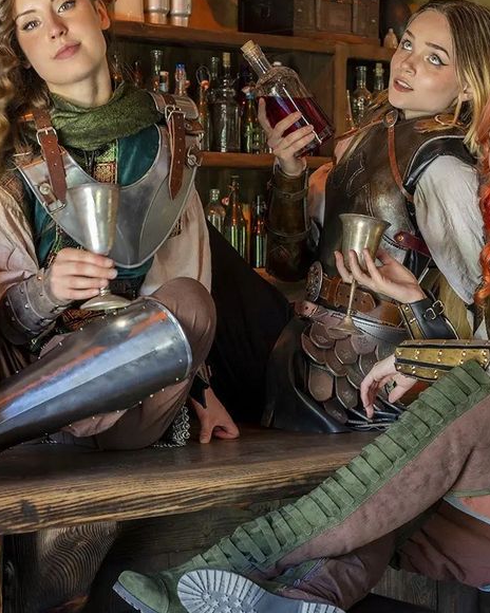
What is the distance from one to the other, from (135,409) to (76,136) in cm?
56

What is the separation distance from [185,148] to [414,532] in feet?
2.82

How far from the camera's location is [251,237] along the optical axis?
4529 millimetres

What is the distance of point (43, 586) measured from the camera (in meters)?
2.12

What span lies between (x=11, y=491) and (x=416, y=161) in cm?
114

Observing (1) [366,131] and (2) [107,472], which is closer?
(2) [107,472]

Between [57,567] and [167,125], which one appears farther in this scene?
[167,125]

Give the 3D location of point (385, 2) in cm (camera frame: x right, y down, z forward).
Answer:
(48, -104, 456)

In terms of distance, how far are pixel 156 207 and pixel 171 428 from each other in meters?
0.42

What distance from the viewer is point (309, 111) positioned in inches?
107

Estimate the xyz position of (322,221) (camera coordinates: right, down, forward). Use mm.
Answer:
(171, -187, 2947)

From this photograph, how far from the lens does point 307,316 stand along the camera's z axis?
275 cm

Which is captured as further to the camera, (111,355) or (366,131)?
(366,131)

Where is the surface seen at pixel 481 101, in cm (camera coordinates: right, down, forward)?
(48, -42, 270)

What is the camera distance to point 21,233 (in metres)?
2.48

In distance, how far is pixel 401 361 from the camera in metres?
2.38

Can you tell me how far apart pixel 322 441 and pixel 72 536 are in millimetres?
636

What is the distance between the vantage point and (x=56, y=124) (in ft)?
8.34

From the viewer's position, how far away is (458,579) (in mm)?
2492

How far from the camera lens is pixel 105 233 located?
2.15 meters

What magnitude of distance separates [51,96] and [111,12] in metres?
1.54
